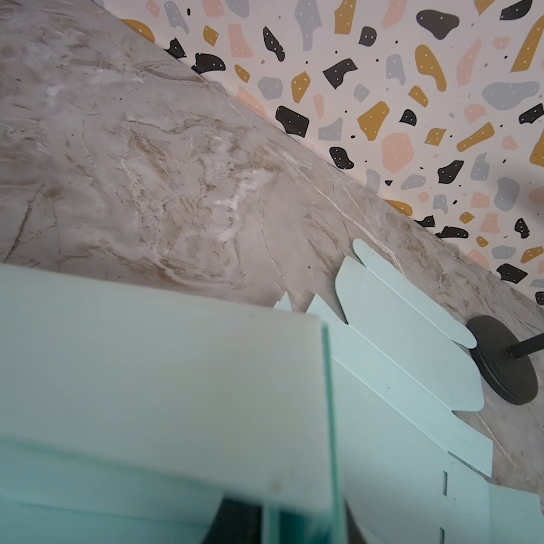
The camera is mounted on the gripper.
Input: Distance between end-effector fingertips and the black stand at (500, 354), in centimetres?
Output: 42 centimetres away.
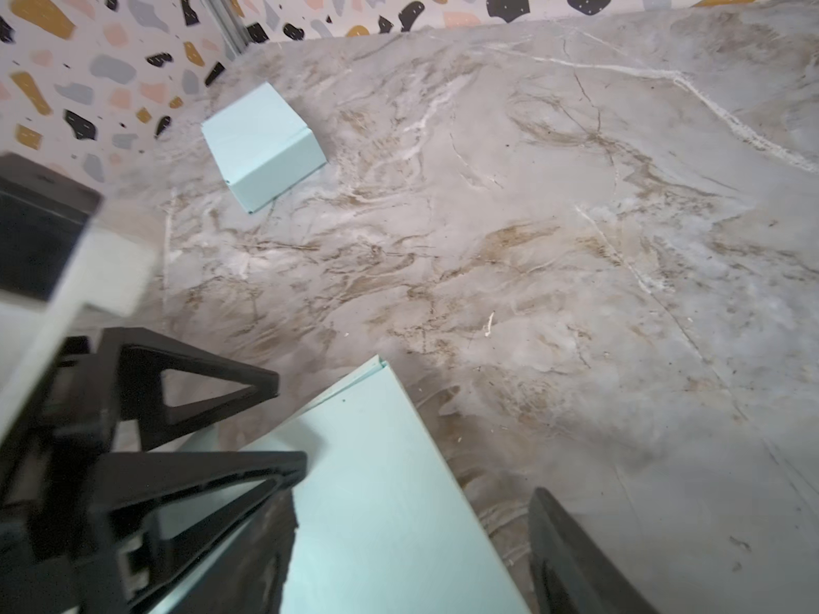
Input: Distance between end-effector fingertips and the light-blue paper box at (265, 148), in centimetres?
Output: 38 centimetres away.
